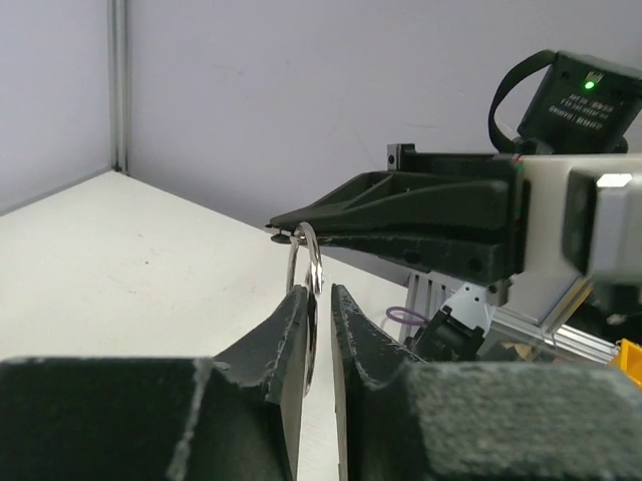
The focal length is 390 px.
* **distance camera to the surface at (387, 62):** 65.4 cm
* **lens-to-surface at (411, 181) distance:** 23.2 cm
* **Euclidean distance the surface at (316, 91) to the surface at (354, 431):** 72.0 cm
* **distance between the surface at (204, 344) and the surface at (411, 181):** 43.0 cm
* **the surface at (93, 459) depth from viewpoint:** 3.0 cm
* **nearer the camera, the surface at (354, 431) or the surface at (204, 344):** the surface at (354, 431)
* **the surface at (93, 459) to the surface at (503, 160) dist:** 20.1 cm
